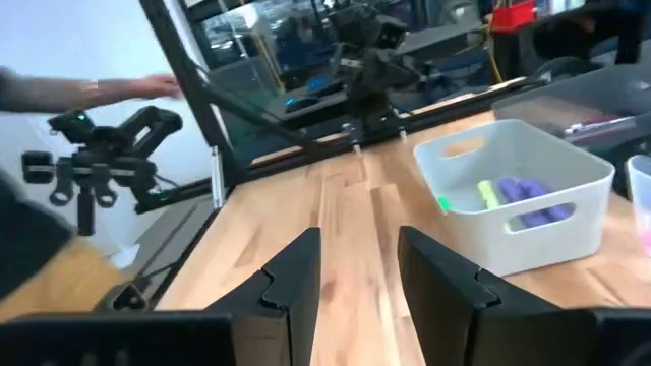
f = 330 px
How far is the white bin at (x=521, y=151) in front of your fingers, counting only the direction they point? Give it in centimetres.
approx. 31.5 centimetres

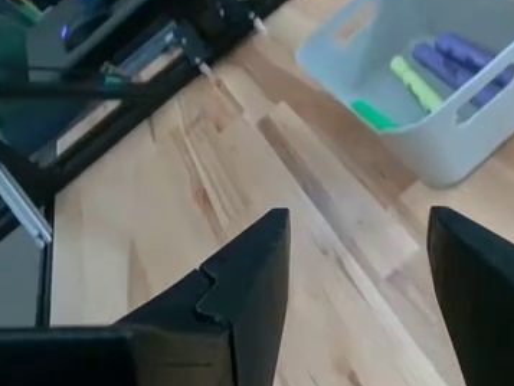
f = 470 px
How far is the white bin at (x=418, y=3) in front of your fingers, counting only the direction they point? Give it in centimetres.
approx. 38.6 centimetres

